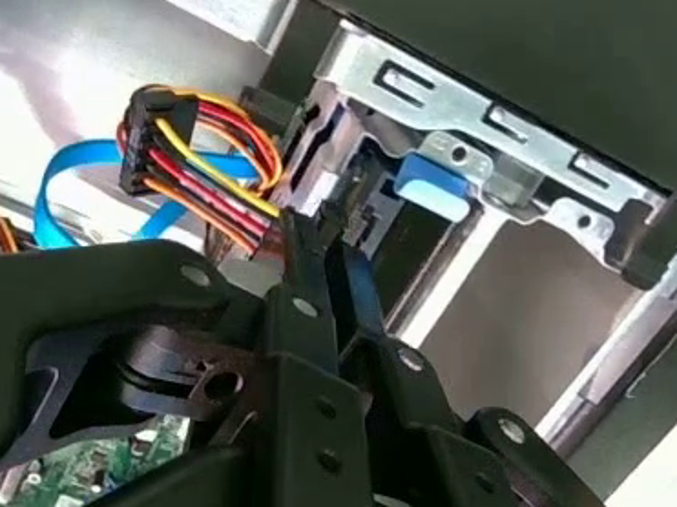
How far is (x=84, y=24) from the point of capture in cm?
29.0

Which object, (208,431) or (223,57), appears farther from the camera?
(223,57)

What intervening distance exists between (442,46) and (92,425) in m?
0.093

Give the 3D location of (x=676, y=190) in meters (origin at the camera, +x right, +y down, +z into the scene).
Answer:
(0.070, -0.013, 0.159)

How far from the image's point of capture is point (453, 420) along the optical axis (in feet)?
0.393

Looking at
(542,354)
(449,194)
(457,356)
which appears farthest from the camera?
(457,356)

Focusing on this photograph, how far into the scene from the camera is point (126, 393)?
0.360 ft

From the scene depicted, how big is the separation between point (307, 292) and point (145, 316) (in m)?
0.037

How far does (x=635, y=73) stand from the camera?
0.484 feet

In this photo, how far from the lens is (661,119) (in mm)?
152

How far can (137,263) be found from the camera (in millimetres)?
110

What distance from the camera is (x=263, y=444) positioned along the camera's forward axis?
8.7 cm

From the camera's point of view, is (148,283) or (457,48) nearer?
(148,283)

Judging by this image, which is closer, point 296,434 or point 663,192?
point 296,434

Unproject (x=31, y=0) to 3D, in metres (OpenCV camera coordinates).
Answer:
(-0.122, -0.101, 0.284)

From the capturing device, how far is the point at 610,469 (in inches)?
7.43

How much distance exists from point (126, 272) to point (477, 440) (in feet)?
0.204

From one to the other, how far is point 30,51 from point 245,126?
14.1cm

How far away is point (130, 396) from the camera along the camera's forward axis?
0.110 metres

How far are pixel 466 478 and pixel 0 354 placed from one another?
6.1cm

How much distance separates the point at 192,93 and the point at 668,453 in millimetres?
370

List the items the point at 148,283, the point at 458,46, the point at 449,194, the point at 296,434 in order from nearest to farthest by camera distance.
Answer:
the point at 296,434 → the point at 148,283 → the point at 458,46 → the point at 449,194

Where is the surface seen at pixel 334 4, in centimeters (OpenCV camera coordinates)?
(-0.1, -4.5, 13.6)
